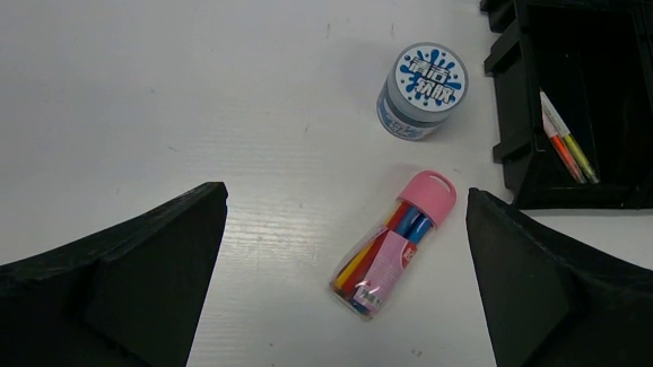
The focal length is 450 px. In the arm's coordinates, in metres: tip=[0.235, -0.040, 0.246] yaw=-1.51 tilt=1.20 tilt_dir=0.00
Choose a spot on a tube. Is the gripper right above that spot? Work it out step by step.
Tube: at (397, 245)
Spot straight below the gripper: (312, 252)
Offset right in the image ≈ 0.063 m
Offset up in the image ≈ 0.003 m
Image right, in the arm's axes = (cos(yaw), sin(yaw)) = (cos(-1.51), sin(-1.51)) = (0.061, -0.998)
Image up, in the arm's axes = (-sin(yaw), cos(yaw)) = (0.998, 0.061)
Move = offset right * image right + offset up * image up = 0.063 * (0.061, -0.998) + 0.003 * (0.998, 0.061) = (0.007, -0.063) m
Goal = tip + move = (0.235, -0.040) + (0.007, -0.063) = (0.242, -0.103) m
Distance to move = sqrt(0.007^2 + (-0.063)^2) = 0.063 m
Lined up (within 0.02 m)? 0.063 >= 0.02, so no
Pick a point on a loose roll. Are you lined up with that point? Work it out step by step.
Loose roll: at (424, 88)
Spot straight below the gripper: (312, 252)
Offset right in the image ≈ 0.081 m
Offset up in the image ≈ 0.123 m
Image right, in the arm's axes = (cos(yaw), sin(yaw)) = (cos(-1.51), sin(-1.51)) = (0.061, -0.998)
Image up, in the arm's axes = (-sin(yaw), cos(yaw)) = (0.998, 0.061)
Move = offset right * image right + offset up * image up = 0.081 * (0.061, -0.998) + 0.123 * (0.998, 0.061) = (0.128, -0.073) m
Goal = tip + move = (0.235, -0.040) + (0.128, -0.073) = (0.363, -0.113) m
Distance to move = sqrt(0.128^2 + (-0.073)^2) = 0.147 m
Lined up (within 0.02 m)? 0.147 >= 0.02, so no
